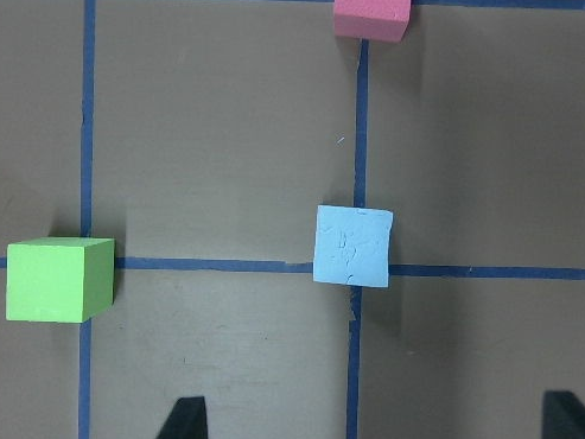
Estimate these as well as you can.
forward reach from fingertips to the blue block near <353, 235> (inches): 11
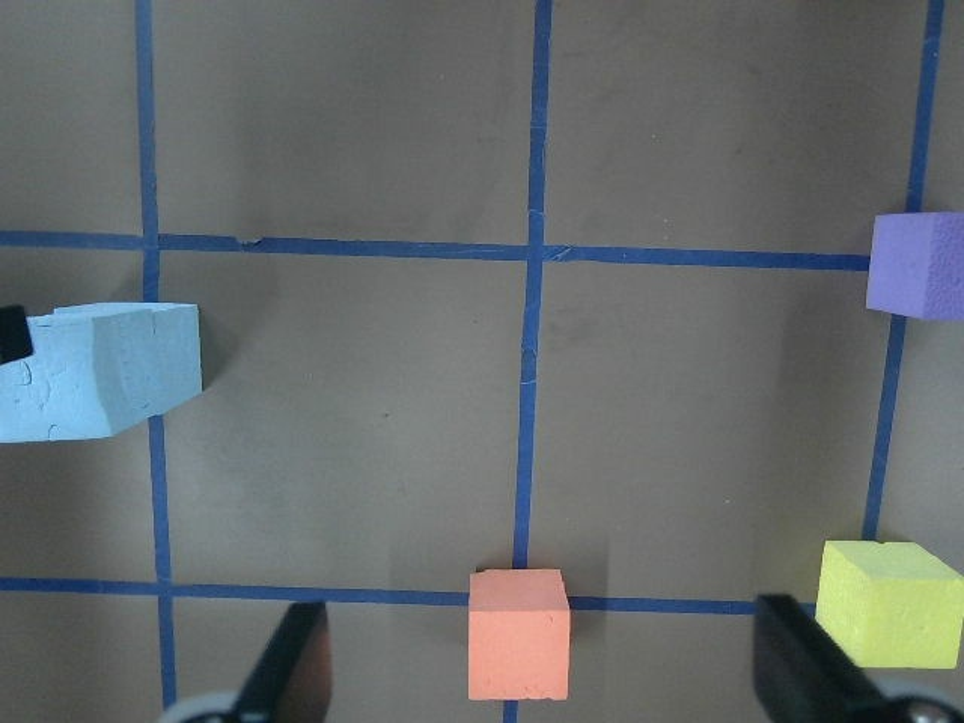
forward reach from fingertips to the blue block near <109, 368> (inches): 8
